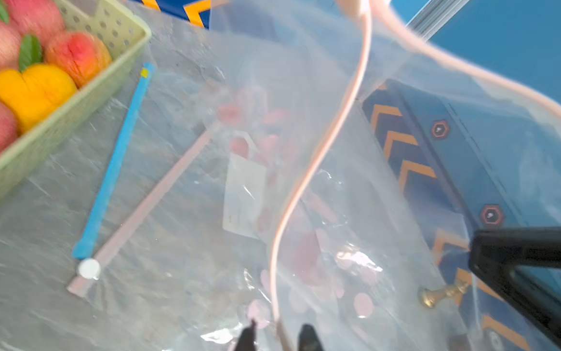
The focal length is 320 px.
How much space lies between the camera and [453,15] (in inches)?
27.77

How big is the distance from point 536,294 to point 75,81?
385 mm

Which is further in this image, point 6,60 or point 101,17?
point 101,17

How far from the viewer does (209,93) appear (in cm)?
49.7

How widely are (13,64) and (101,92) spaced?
0.073 m

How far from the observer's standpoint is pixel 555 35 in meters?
0.565

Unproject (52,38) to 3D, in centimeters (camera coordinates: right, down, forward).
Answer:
(-23.2, -13.0, 32.3)

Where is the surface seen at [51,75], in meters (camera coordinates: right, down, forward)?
(-0.209, -0.086, 0.293)

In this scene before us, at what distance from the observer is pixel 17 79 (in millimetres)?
277

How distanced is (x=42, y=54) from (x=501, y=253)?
411 mm

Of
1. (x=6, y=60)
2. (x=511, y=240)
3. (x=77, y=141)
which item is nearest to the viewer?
(x=511, y=240)

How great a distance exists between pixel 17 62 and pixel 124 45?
110 millimetres

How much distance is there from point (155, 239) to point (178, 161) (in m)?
0.100

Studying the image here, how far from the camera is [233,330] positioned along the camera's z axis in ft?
1.121

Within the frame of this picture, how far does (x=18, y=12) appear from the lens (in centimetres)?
31.0

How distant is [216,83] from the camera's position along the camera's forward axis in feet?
1.697

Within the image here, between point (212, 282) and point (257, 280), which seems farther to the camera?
point (257, 280)

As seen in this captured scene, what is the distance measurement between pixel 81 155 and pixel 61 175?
0.095ft

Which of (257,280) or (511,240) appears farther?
(257,280)

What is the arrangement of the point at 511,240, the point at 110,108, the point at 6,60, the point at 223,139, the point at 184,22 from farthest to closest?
the point at 184,22 > the point at 223,139 > the point at 110,108 > the point at 6,60 > the point at 511,240

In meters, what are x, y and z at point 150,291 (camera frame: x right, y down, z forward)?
(-0.123, 0.102, 0.312)

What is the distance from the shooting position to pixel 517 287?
12.6 centimetres

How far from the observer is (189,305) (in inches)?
12.89
